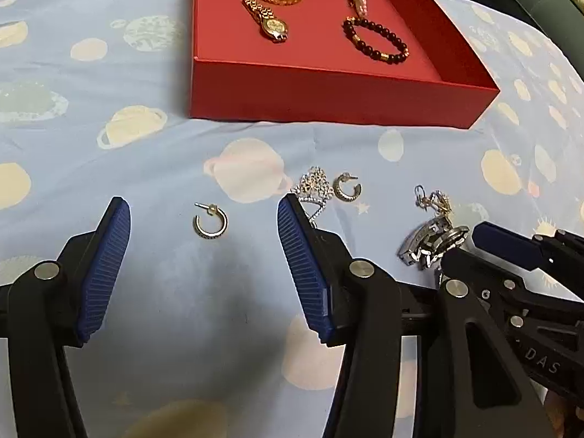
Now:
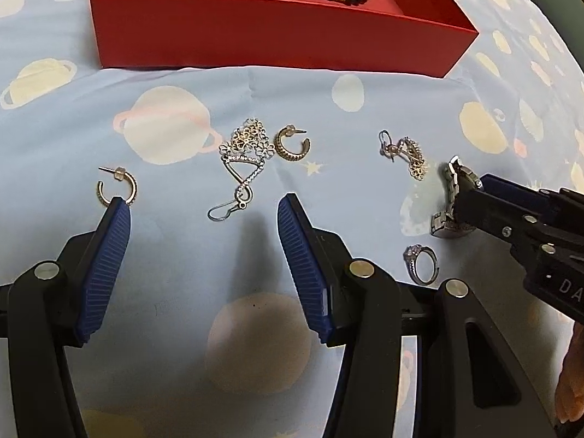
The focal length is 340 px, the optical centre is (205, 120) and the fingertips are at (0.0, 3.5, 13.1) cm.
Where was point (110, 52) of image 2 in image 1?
[199, 106]
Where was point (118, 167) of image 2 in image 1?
[211, 204]
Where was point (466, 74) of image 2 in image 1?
[488, 124]
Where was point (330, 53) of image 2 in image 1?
[377, 111]
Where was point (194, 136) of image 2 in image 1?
[270, 180]
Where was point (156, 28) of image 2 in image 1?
[244, 90]
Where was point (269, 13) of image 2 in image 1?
[330, 81]
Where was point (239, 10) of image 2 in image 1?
[307, 78]
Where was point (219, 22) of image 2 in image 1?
[295, 88]
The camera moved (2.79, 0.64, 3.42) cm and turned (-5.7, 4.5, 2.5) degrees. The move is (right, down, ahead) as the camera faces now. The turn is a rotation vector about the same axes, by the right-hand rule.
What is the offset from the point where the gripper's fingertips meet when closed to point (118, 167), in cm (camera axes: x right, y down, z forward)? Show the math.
Match in image 1: (211, 204)
Lens distortion: small
Without the rotation = (211, 204) rotated by (5.7, -4.5, -2.5) degrees = (187, 169)
Shift in x = 187 − 118 = 69 px
Pixels from centre = 187 − 205 = -18 px
Depth = (focal length × move right − pixels from centre × move ahead) ÷ shift = (340 × 2.79 − (-18) × 3.42) ÷ 69 = (948.6 − (-61.56)) ÷ 69 = 1010.16 ÷ 69 = 14.6 cm
Right of the camera ≈ -3.9 cm
Down from the camera ≈ 2.1 cm
From the fingertips = (right, down, depth) − fingertips = (-3.9, 2.1, 14.6) − (0.0, 3.5, 13.1) = (-3.9, -1.4, 1.5) cm
Is that point where the fingertips would close? no
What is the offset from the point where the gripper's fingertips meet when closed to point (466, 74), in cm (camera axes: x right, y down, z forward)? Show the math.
Match in image 1: (488, 124)
Lens distortion: too large to triangulate
Depth ≈ 21.8 cm
Right of the camera ≈ 21.6 cm
Down from the camera ≈ -3.9 cm
From the fingertips = (right, down, depth) − fingertips = (21.6, -3.9, 21.8) − (0.0, 3.5, 13.1) = (21.6, -7.4, 8.7) cm
Is that point where the fingertips would close? no
